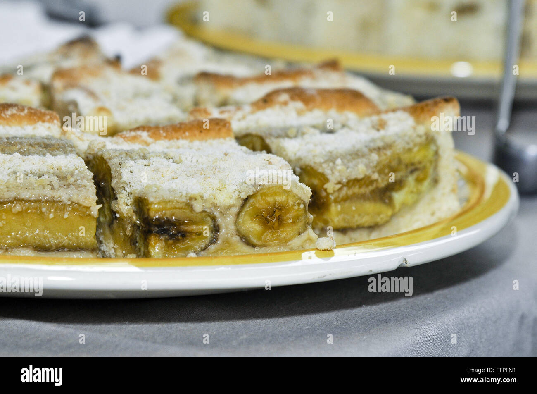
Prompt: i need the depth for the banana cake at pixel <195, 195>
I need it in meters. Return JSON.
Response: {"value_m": 0.318}

